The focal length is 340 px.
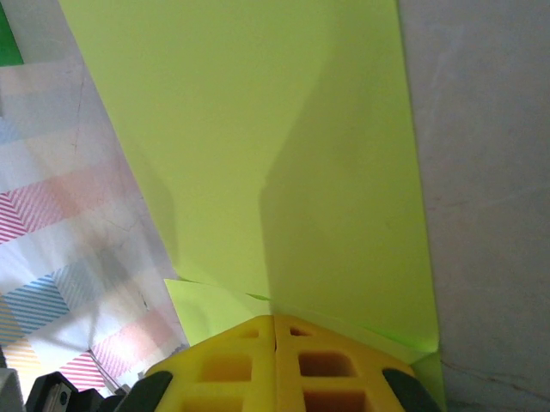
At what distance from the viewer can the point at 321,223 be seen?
0.216 feet

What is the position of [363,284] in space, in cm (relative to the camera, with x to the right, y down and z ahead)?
(1.8, 1.5, 6.4)

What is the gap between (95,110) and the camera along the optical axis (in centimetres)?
12.6

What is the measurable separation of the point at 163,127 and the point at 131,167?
36 millimetres

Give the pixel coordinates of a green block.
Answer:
(9,43)

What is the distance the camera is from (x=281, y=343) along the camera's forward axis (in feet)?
0.240

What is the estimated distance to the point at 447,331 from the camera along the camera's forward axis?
0.182 feet

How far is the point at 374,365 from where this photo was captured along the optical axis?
64mm

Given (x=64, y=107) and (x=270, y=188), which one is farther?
(x=64, y=107)

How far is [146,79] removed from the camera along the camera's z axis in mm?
91

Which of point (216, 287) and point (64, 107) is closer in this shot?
point (216, 287)

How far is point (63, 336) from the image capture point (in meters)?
0.658

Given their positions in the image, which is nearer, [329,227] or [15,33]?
[329,227]

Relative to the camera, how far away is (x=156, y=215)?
0.123 m

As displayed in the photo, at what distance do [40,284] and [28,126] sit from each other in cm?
54.7

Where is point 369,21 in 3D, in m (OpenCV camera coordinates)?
(0.013, -0.025, 0.044)

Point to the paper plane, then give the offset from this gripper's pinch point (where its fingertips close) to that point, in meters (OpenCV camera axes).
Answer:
[259,129], offset (-0.004, -0.051, -0.025)

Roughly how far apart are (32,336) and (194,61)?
2.477 ft
